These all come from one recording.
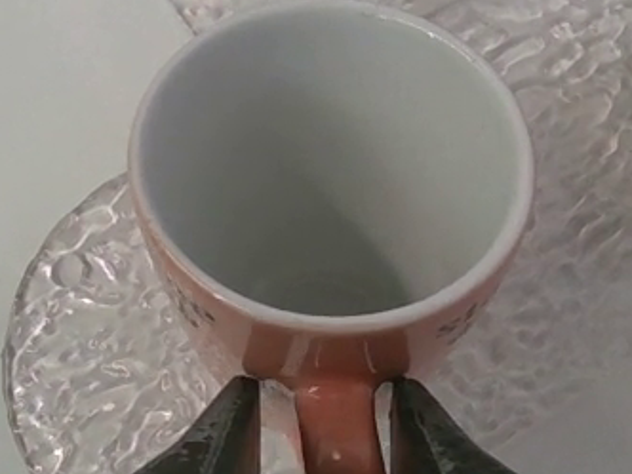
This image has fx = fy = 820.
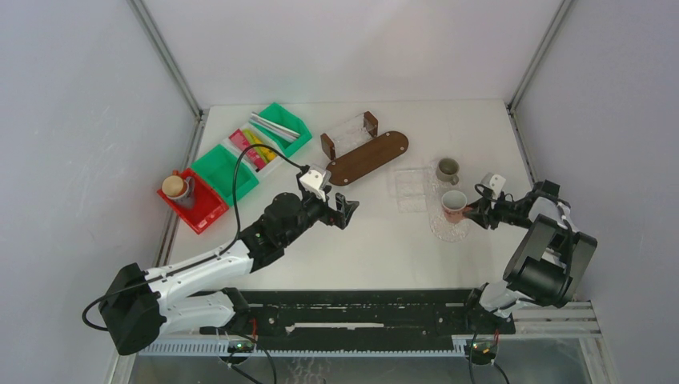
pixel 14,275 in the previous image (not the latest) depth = 223 millimeters
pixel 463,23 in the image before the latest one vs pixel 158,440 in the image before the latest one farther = pixel 463,23 in the image before the latest one
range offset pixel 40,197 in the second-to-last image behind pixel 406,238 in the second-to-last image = 63 millimeters
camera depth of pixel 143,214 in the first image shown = 125 millimeters
